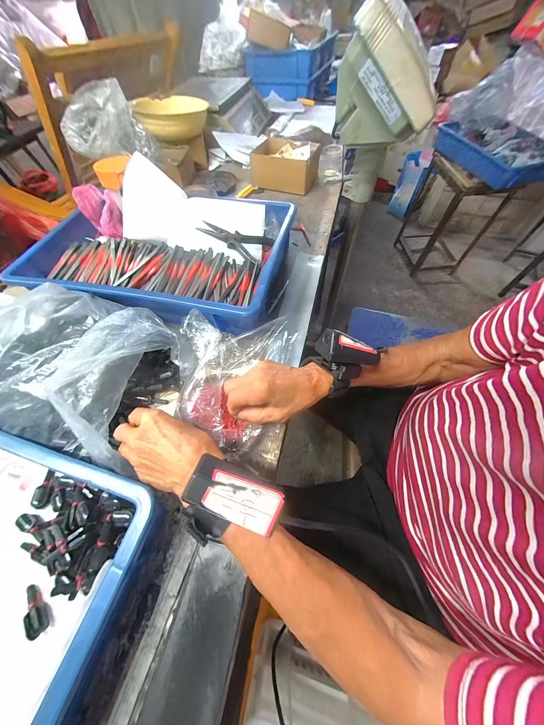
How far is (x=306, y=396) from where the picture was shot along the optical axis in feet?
0.85

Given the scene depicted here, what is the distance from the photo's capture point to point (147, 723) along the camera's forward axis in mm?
187

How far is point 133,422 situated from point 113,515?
3.55 inches

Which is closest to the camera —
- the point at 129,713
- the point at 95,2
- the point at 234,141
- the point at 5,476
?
the point at 129,713

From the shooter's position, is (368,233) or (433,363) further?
(368,233)

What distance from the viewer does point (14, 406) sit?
0.795 feet

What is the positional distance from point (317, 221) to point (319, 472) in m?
0.80

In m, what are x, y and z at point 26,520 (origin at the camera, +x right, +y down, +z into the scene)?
(-0.261, 0.168, 0.248)

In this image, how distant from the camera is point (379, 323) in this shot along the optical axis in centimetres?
102.9

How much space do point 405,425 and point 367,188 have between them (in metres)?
0.50

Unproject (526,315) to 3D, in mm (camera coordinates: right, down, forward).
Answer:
(233, -43, 213)

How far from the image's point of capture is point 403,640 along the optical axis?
6.52 inches

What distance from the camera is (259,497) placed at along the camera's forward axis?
16.1 centimetres

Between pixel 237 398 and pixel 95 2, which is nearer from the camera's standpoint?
pixel 237 398

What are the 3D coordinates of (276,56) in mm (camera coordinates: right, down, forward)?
(15, -1126, 857)

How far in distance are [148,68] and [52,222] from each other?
1.716 feet

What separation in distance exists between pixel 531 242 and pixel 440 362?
5.151ft

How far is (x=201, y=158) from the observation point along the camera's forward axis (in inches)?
25.85

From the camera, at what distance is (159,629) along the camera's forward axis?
8.42 inches

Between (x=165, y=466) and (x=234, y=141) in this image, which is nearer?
(x=165, y=466)

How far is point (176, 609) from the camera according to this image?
218 millimetres

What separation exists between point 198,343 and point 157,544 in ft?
0.78

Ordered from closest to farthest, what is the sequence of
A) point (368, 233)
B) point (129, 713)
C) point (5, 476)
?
point (129, 713)
point (5, 476)
point (368, 233)
